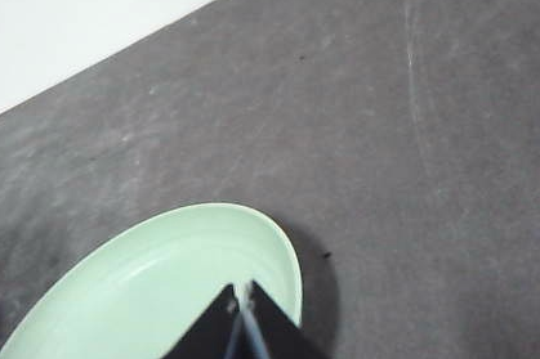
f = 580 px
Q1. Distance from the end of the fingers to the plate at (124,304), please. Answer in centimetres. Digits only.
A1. 24.1

